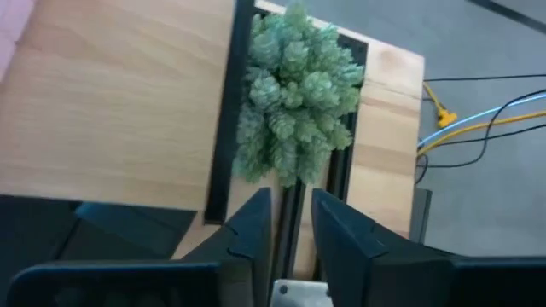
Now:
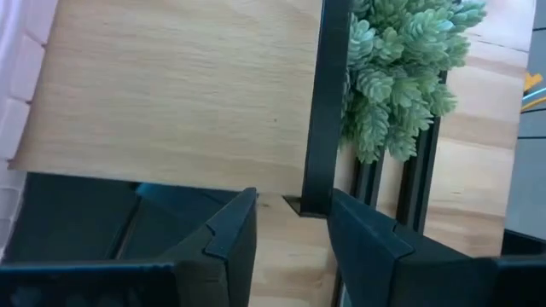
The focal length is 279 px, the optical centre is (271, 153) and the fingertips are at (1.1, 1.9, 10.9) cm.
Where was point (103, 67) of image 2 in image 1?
[50, 105]
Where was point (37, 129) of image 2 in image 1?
out of view
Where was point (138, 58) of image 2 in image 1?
[80, 98]
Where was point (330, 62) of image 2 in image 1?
[230, 110]
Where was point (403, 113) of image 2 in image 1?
[308, 146]
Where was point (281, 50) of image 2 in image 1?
[201, 97]
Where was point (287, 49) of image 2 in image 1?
[206, 97]
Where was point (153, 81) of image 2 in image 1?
[92, 118]
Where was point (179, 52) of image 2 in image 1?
[115, 95]
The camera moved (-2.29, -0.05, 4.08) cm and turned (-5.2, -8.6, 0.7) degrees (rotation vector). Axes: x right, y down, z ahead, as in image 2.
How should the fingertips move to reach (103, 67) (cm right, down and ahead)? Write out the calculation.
Match in image 1: (50, 105)
Lens distortion: small
Corrected for the turn = (50, 105) rotated by (5.2, 8.6, -0.7) degrees = (107, 87)
Parallax in y = 87 - 67 = 20 px
Pixels from centre = 87 - 153 = -66 px
Depth = (focal length * move down - pixels from centre * move ahead) / parallax = (279 * (-0.05) - (-66) * 4.08) / 20 = (-13.95 - (-269.28)) / 20 = 255.33 / 20 = 12.8 cm
Right of the camera = (x - centre x) * depth / focal length = (103 - 271) * 12.8 / 279 = -7.7 cm
Down from the camera = (y - centre y) * depth / focal length = (67 - 153) * 12.8 / 279 = -3.9 cm
From the fingertips = (right, down, depth) - fingertips = (-7.7, -3.9, 12.8) - (1.1, 1.9, 10.9) = (-8.8, -5.8, 1.9) cm
Between the fingers? no
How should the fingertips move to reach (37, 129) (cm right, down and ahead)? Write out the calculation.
Match in image 1: out of view, so can't triangulate
Depth by eye ≈ 12.2 cm
Right of the camera ≈ -10.4 cm
Down from the camera ≈ -1.1 cm
From the fingertips = (right, down, depth) - fingertips = (-10.4, -1.1, 12.2) - (1.1, 1.9, 10.9) = (-11.5, -3.0, 1.3) cm
Between the fingers? no
